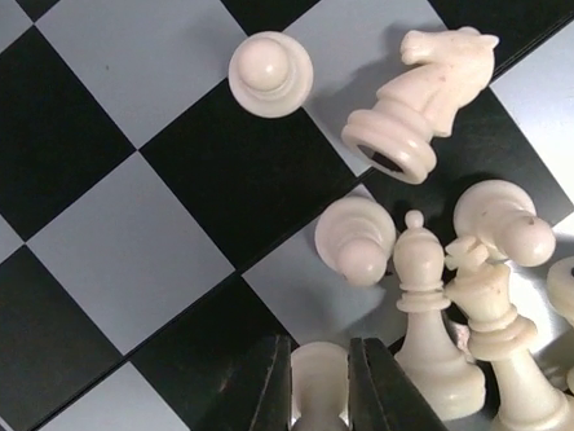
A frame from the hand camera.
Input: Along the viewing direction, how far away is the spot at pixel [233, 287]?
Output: That's 10.8 cm.
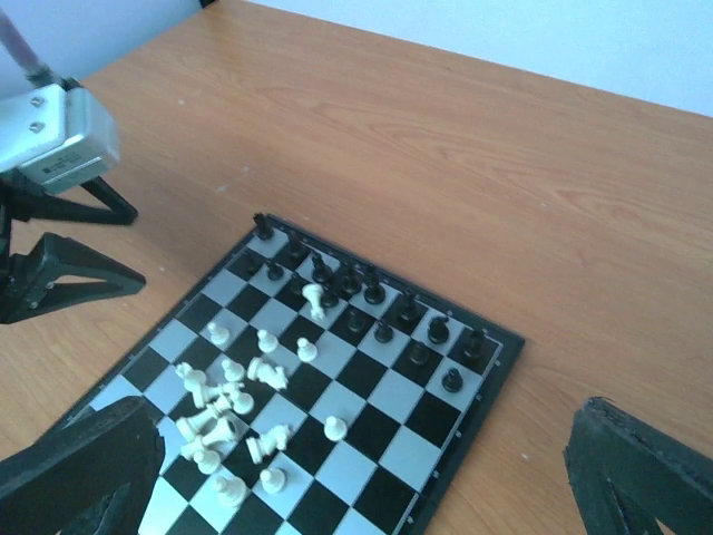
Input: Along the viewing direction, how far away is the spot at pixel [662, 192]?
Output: That's 43.1 cm.
